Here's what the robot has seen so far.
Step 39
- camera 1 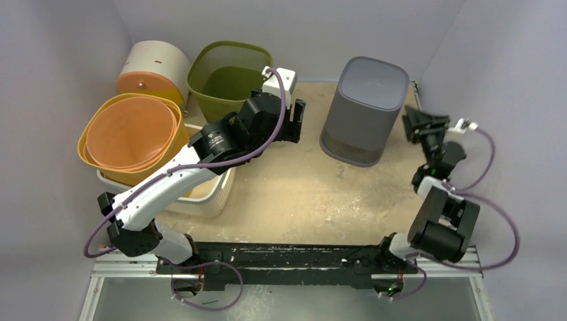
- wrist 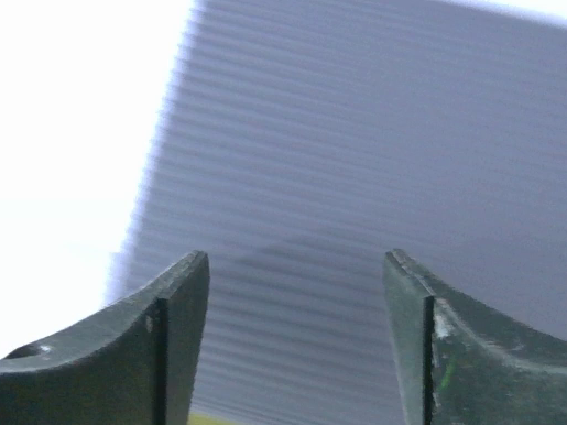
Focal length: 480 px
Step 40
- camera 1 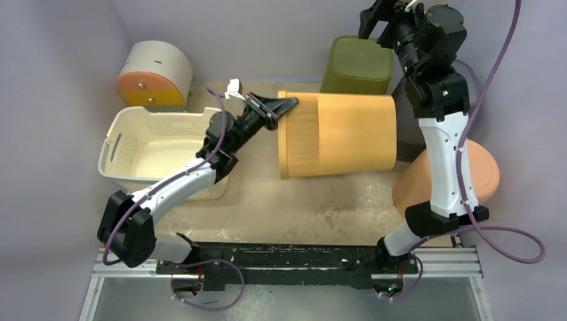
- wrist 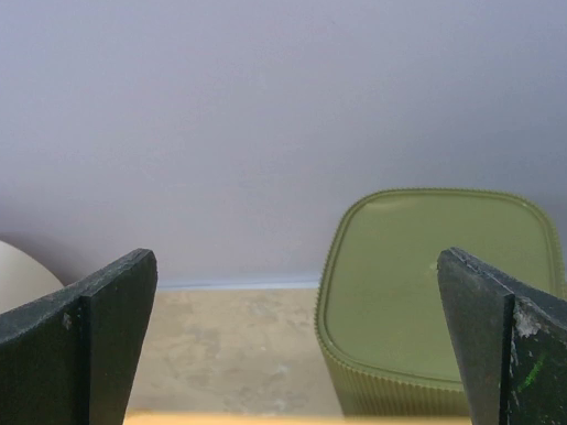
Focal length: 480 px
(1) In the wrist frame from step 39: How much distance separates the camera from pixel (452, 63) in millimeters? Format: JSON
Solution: {"answer_mm": 174}
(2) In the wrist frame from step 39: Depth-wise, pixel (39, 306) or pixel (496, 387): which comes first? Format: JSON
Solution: {"answer": "pixel (496, 387)"}
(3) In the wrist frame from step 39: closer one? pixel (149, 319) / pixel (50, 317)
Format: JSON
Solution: {"answer": "pixel (149, 319)"}
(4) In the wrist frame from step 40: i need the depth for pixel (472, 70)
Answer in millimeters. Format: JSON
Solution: {"answer_mm": 479}
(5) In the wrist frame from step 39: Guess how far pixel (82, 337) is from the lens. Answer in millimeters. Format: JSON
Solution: {"answer_mm": 81}
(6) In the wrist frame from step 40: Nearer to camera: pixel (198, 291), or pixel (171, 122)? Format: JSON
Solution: {"answer": "pixel (171, 122)"}
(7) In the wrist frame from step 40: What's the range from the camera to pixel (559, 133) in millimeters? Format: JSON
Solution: {"answer_mm": 520}
